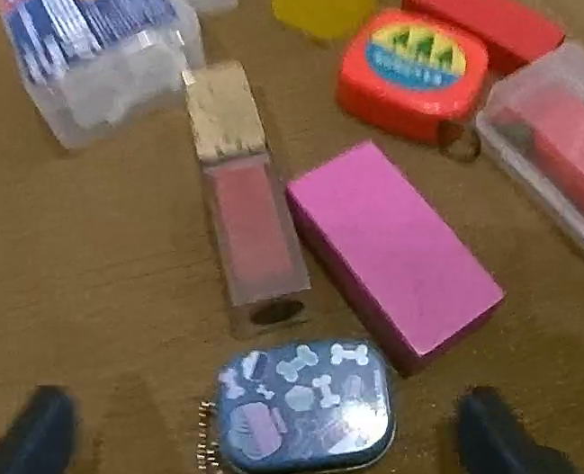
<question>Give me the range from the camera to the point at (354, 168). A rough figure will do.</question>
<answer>0.16 metres</answer>
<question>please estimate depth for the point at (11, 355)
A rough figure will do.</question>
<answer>0.17 metres</answer>
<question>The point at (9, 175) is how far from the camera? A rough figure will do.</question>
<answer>0.20 metres</answer>
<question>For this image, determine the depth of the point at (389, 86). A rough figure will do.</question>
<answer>0.18 metres</answer>
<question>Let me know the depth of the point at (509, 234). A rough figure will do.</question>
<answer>0.18 metres</answer>
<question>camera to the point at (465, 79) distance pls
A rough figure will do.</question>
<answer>0.18 metres</answer>
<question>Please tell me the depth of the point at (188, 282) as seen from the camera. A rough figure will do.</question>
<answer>0.18 metres</answer>
